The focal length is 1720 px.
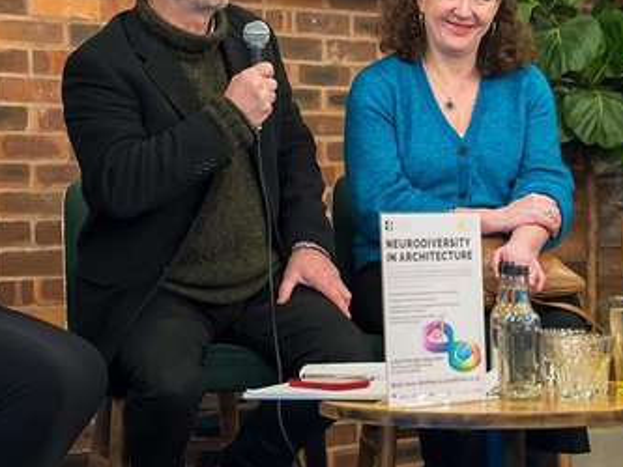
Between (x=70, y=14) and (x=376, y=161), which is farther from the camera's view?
(x=70, y=14)

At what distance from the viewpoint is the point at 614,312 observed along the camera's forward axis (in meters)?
2.61

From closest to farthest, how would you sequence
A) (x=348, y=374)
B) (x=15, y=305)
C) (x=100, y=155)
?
(x=348, y=374), (x=100, y=155), (x=15, y=305)

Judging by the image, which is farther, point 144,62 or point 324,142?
point 324,142

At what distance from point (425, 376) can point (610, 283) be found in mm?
2686

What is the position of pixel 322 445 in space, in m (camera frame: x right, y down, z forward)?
(0.02, 0.44, 3.60)

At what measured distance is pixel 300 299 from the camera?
318 cm

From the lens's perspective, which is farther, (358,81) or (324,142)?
(324,142)

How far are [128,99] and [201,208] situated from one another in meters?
0.24

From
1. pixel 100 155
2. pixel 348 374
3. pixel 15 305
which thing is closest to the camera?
pixel 348 374

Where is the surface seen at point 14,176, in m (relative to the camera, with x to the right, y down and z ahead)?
(-0.68, -0.13, 3.92)

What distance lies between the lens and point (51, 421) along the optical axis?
8.65 ft

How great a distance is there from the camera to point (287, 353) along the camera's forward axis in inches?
123

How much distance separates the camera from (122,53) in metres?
3.17

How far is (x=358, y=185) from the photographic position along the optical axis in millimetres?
3430

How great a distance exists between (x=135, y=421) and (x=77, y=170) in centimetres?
123

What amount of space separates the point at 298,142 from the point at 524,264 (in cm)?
54

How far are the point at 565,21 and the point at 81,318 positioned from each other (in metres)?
1.98

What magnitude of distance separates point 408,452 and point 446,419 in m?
2.35

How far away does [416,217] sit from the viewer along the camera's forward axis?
7.80 feet

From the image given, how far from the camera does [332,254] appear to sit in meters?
3.32

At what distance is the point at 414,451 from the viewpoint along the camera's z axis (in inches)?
181

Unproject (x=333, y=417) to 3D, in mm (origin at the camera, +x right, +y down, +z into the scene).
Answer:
(32, 261, 2448)
